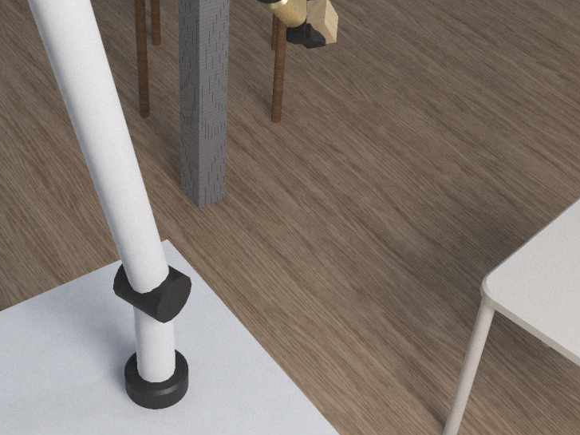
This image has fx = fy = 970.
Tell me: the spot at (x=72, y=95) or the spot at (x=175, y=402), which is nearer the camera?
The spot at (x=72, y=95)
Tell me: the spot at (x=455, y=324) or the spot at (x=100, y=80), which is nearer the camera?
The spot at (x=100, y=80)
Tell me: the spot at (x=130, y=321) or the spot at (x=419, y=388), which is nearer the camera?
The spot at (x=130, y=321)
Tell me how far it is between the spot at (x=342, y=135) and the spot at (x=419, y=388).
3.0 ft
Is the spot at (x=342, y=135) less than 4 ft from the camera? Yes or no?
No
